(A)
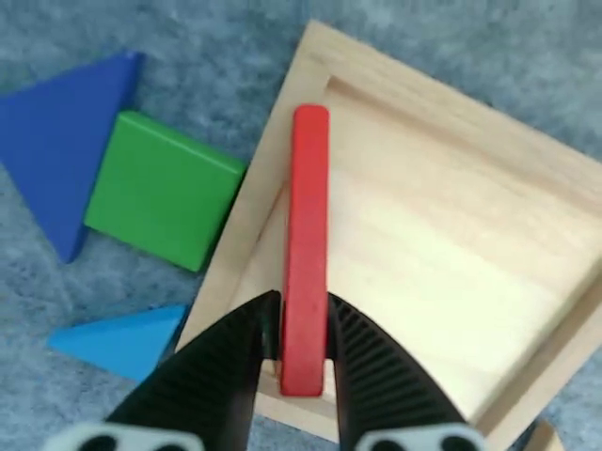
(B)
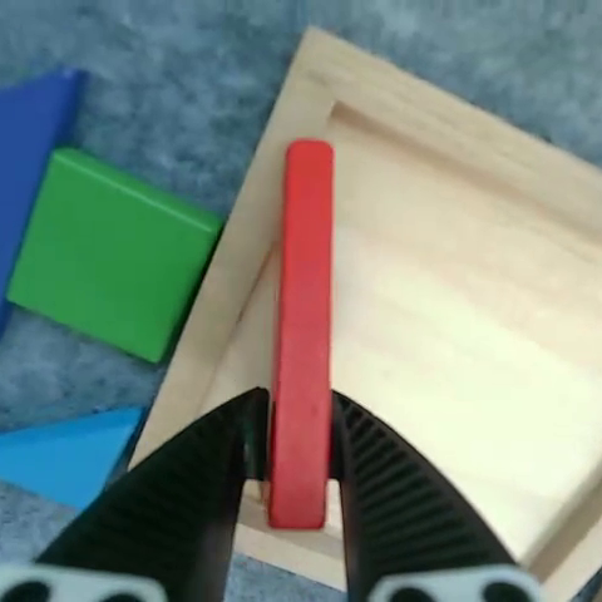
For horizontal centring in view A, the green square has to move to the right.
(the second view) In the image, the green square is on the left.
